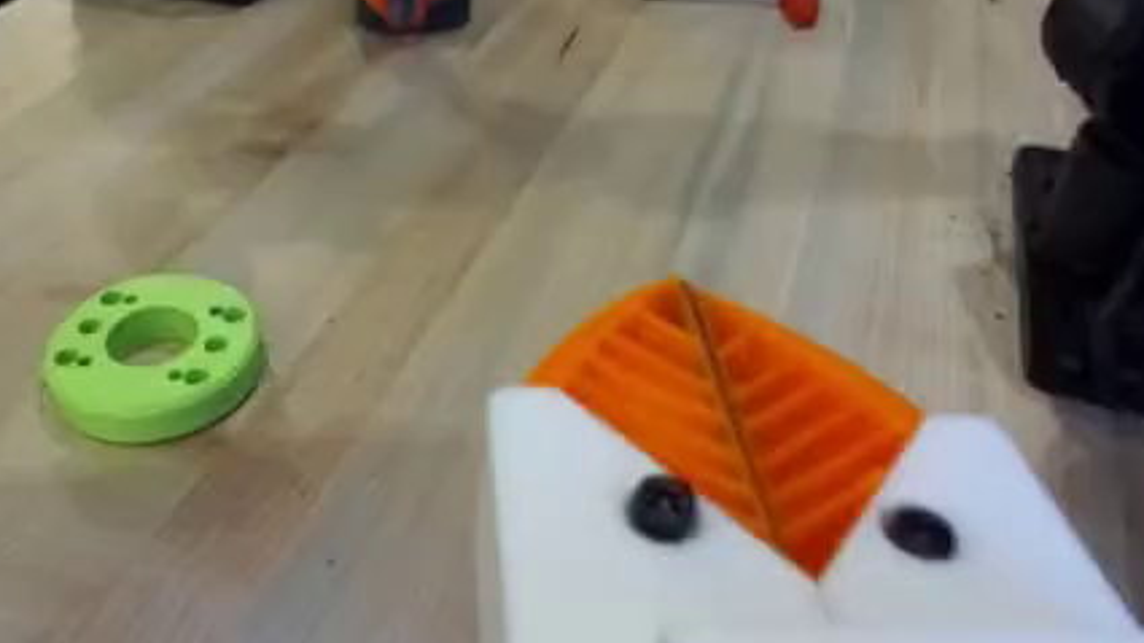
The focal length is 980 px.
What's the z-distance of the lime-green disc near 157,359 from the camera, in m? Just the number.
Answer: 0.421
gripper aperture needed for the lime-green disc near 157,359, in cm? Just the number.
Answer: 8.5
